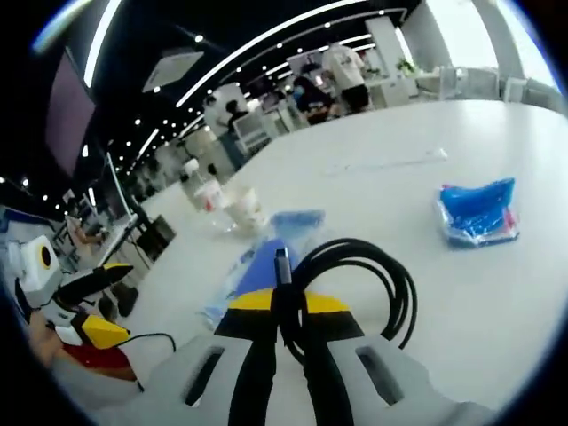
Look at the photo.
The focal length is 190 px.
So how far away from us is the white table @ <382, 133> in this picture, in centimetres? The camera is 49.6 centimeters from the white table @ <382, 133>.
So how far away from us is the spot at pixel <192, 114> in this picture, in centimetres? The camera is 438.7 centimeters from the spot at pixel <192, 114>.
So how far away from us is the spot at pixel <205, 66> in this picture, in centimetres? The camera is 297.3 centimeters from the spot at pixel <205, 66>.
